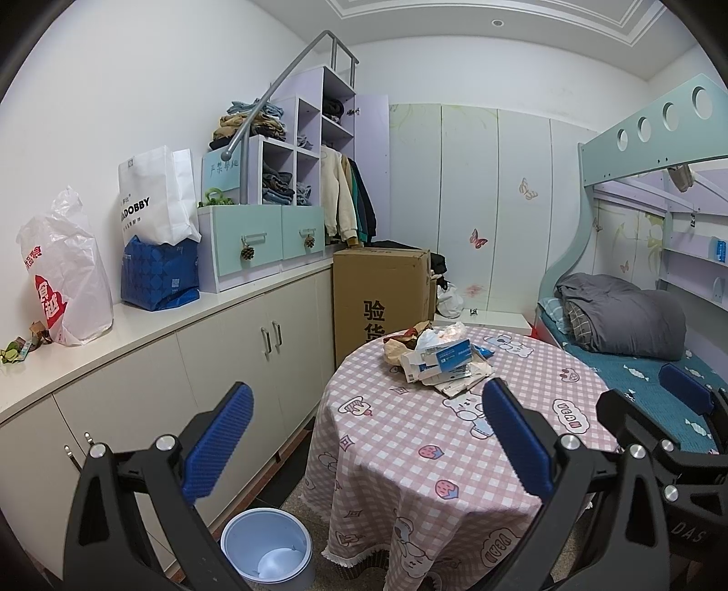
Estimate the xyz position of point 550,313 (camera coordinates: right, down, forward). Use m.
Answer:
(1.203, 0.065, 1.549)

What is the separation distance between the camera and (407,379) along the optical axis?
0.465m

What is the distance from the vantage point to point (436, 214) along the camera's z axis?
1824 mm

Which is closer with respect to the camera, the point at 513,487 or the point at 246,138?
the point at 513,487

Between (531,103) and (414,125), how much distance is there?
0.915 meters

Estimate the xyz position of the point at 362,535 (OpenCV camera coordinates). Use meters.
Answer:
(-0.008, 0.411, 0.370)

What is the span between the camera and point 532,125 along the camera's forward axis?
4.602 feet

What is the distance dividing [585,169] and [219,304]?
2189mm

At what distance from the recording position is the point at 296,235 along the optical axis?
4.075 ft

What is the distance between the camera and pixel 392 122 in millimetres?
1716

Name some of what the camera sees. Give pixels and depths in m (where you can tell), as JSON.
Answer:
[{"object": "pale blue bin", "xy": [269, 552]}, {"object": "round table", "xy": [410, 454], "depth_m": 0.323}, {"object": "cardboard box", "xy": [379, 291], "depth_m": 1.336}]

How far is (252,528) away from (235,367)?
0.532 metres

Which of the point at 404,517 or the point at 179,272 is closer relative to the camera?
the point at 404,517

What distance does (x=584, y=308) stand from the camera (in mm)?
1160

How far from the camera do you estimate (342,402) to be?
439 mm

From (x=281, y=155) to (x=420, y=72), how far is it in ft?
4.458

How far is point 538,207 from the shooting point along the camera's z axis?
5.159 feet

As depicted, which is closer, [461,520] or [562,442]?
[562,442]
